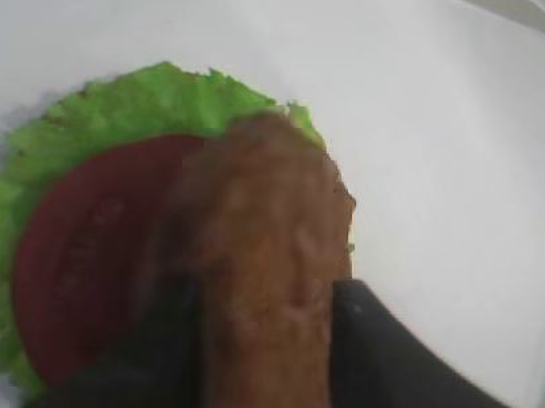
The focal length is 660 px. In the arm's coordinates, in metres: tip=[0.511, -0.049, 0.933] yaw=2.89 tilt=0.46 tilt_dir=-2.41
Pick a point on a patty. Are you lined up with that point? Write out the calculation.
Patty: at (262, 229)
Going straight down, the gripper lands at: (269, 374)
Gap right in the picture ≈ -0.001 m
Gap up in the picture ≈ 0.027 m
Picture right, in the arm's axes = (cos(yaw), sin(yaw)) = (cos(2.89), sin(2.89)) = (-0.969, 0.249)
Picture up, in the arm's axes = (-sin(yaw), cos(yaw)) = (-0.249, -0.969)
Move = gap right × picture right + gap up × picture up = -0.001 × (-0.969, 0.249) + 0.027 × (-0.249, -0.969) = (-0.006, -0.026) m
Goal = tip + move = (0.511, -0.049) + (-0.006, -0.026) = (0.505, -0.075) m
Distance to move = √((-0.006)² + (-0.026)²) = 0.027 m
Lined up (within 0.02 m)? 0.027 ≥ 0.02, so no
